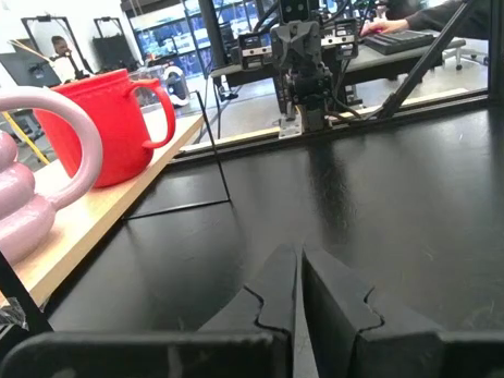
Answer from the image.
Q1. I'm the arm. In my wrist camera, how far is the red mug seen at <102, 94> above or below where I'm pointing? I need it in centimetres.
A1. Up 3.9 cm.

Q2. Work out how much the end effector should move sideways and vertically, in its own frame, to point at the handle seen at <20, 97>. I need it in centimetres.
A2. Left 17.0 cm, then up 4.0 cm.

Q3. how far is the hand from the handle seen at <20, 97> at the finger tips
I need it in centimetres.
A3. Roughly 22.3 cm.

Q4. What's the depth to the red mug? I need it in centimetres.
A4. Roughly 28.7 cm.

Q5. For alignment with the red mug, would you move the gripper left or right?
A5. Left.

